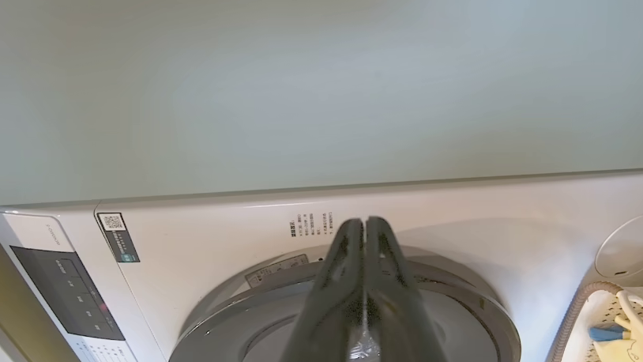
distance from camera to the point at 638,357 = 16.7 inches.
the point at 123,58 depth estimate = 12.6 inches.
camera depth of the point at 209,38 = 12.3 inches.
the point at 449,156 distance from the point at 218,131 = 8.6 inches.
